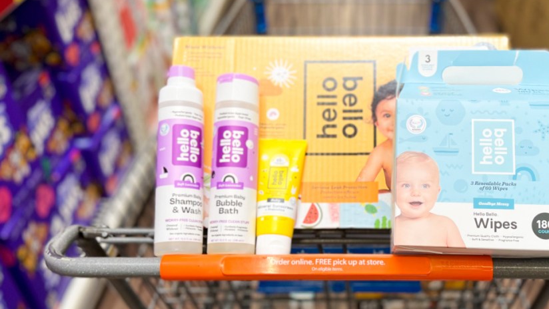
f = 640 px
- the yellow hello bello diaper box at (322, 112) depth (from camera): 0.773 m
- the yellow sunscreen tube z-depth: 0.709 m
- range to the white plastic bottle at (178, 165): 0.678 m
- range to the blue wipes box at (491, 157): 0.625 m
